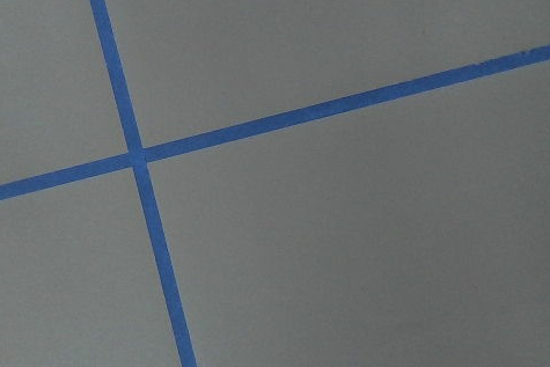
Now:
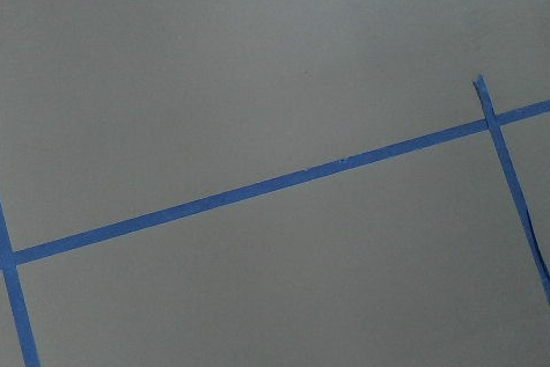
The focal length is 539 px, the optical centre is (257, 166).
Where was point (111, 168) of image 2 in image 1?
[249, 57]
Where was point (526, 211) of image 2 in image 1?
out of view
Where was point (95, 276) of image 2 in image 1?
[231, 178]
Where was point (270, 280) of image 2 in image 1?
[427, 192]
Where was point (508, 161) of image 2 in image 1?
out of view
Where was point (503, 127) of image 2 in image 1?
out of view
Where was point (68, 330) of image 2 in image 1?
[202, 235]
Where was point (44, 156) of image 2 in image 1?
[174, 42]
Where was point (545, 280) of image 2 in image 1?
out of view
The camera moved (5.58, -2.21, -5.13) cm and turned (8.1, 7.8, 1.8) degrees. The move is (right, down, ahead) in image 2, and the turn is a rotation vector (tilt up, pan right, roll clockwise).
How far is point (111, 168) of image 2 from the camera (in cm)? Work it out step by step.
Same point in image 1: (249, 57)
Lens distortion: small
Corrected for the turn = (249, 57) rotated by (-8.1, -7.8, -1.8) degrees = (173, 135)
Shift in x = 173 - 111 = 62 px
Pixels from centre = 173 - 257 = -84 px
Depth = (focal length · move right - pixels from centre · move ahead) / shift = (539 · 5.58 - (-84) · (-5.13)) / 62 = (3007.62 - 430.92) / 62 = 2576.7 / 62 = 41.6 cm
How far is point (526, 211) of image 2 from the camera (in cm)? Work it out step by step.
Same point in image 1: out of view, so can't triangulate
Estimated depth ≈ 45.2 cm
